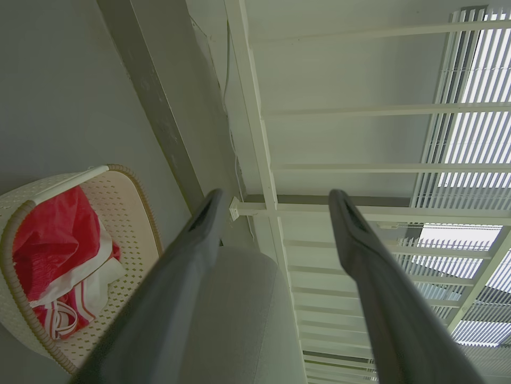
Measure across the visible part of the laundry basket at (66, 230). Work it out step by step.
Actual size ≈ 25.0 cm
Edge pixels: (1, 321), (115, 164)
Size in the image = sqrt((115 - 1)^2 + (321 - 164)^2) = 194 px
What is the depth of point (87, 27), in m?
0.49
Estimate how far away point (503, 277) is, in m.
1.21
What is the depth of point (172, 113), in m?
0.65
